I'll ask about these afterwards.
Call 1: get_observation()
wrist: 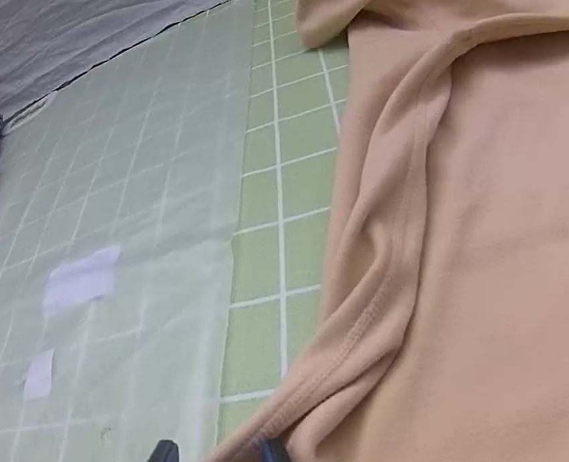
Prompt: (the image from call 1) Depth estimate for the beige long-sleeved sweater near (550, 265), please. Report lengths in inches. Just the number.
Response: 7.0

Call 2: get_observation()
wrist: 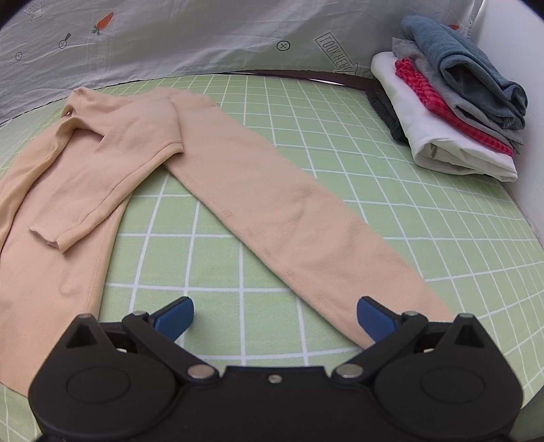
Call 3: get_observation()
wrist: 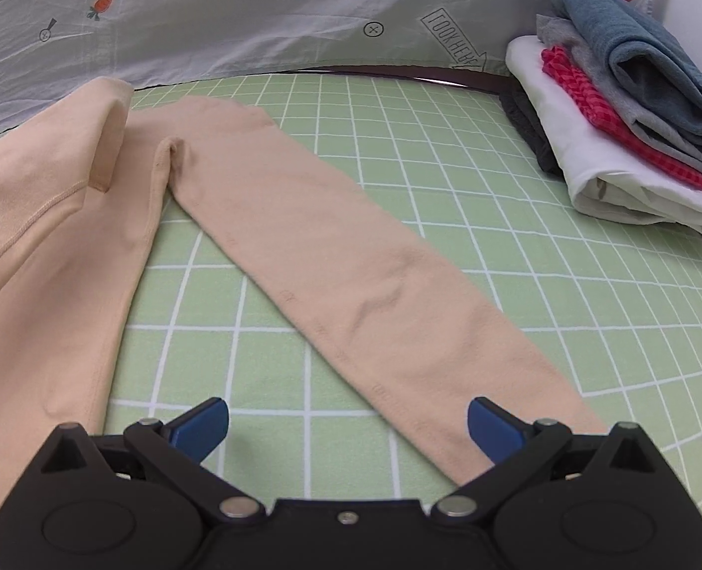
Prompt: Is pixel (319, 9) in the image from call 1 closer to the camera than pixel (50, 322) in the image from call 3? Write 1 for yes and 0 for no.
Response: 0

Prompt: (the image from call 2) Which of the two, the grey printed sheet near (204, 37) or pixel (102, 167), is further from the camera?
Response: grey printed sheet near (204, 37)

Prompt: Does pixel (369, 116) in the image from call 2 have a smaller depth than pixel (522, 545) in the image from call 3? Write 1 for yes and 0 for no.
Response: 0

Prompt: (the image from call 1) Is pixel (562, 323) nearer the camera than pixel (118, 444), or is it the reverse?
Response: pixel (562, 323)

